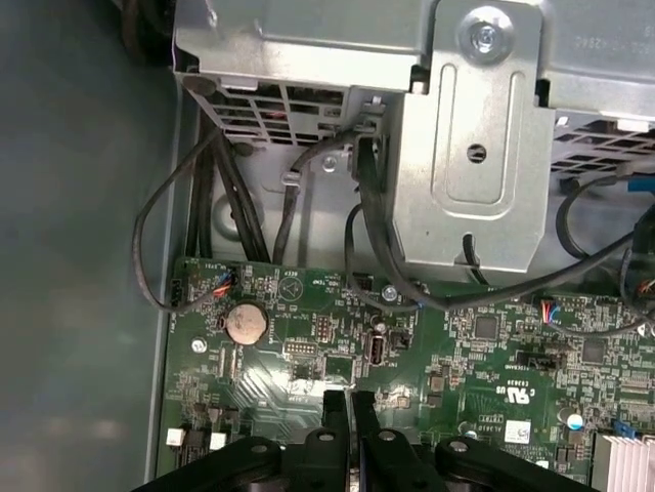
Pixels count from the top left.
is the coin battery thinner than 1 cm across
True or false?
false
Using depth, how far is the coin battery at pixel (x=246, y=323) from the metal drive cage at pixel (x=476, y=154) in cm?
About 13.2 cm apart.
